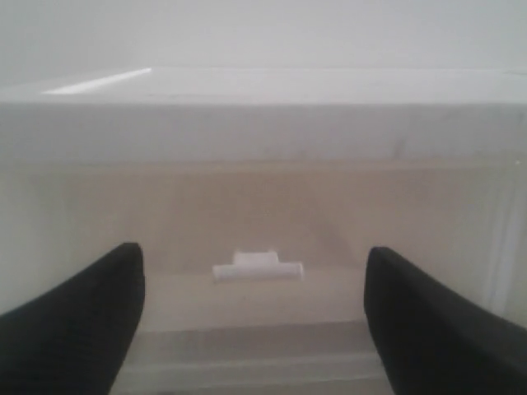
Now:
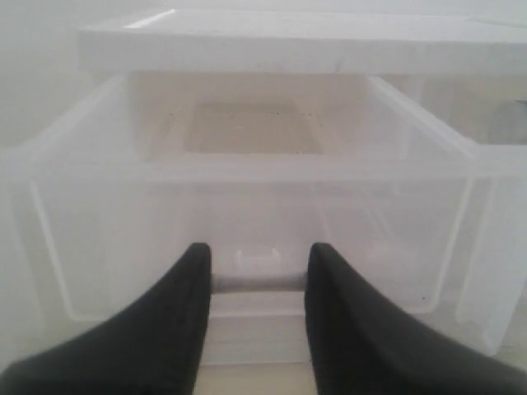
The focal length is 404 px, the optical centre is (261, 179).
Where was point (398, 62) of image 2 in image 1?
[495, 138]
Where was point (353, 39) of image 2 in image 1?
[424, 103]
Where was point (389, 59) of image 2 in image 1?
[481, 133]
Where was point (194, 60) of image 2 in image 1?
[156, 145]
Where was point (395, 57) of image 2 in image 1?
[491, 129]
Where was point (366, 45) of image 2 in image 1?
[444, 112]
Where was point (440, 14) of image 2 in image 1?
[471, 66]
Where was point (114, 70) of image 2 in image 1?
[15, 166]
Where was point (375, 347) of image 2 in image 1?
on the gripper
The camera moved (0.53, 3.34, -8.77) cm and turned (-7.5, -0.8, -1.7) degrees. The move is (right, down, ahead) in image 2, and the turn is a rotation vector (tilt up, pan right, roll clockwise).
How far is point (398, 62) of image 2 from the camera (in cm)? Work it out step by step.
Same point in image 1: (495, 138)
Lens distortion: small
Corrected for the turn = (495, 138) rotated by (7.5, 0.8, 1.7) degrees = (510, 90)
Disparity in x = 510 - 398 = 112 px
Pixels from centre = 510 - 261 = 249 px
Depth = (focal length * move right - pixels from centre * move ahead) / disparity = (404 * 0.53 - 249 * (-8.77)) / 112 = (214.12 - (-2183.73)) / 112 = 2397.85 / 112 = 21.4 cm
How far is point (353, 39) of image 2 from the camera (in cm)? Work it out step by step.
Same point in image 1: (424, 103)
Lens distortion: small
Corrected for the turn = (424, 103) rotated by (7.5, 0.8, 1.7) degrees = (439, 51)
Disparity in x = 439 - 353 = 86 px
Pixels from centre = 439 - 261 = 178 px
Depth = (focal length * move right - pixels from centre * move ahead) / disparity = (404 * 0.53 - 178 * (-8.77)) / 86 = (214.12 - (-1561.06)) / 86 = 1775.18 / 86 = 20.6 cm
